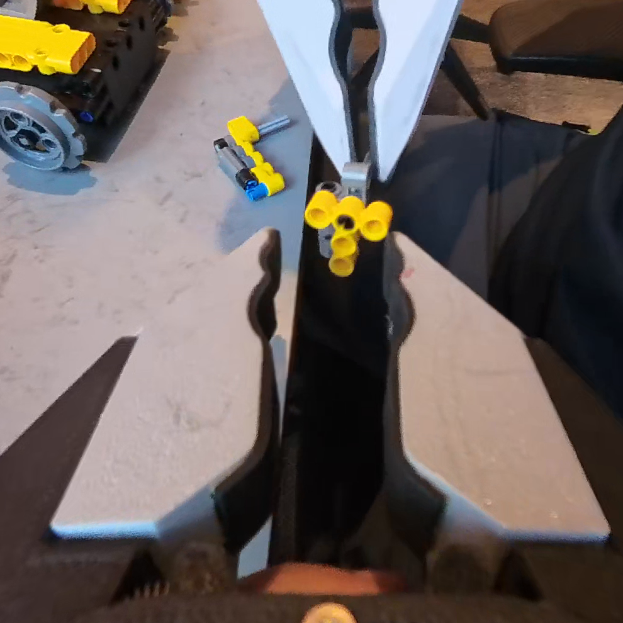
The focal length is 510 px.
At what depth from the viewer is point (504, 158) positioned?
1.188 ft

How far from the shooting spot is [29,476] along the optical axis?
0.073 m

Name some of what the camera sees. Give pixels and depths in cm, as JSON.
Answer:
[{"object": "bench", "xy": [44, 268], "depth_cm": 19.7}]

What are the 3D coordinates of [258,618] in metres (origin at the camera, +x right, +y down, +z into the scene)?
(-0.005, 0.030, 0.053)

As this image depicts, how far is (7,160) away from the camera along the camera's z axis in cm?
22.4

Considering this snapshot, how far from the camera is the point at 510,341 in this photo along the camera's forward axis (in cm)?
9.2

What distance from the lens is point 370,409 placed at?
17.8cm

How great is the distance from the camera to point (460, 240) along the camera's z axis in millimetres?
333

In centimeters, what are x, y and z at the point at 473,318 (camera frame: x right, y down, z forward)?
(3.2, 0.0, 9.7)

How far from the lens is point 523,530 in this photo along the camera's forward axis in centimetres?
6.4

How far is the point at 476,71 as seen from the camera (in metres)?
1.372
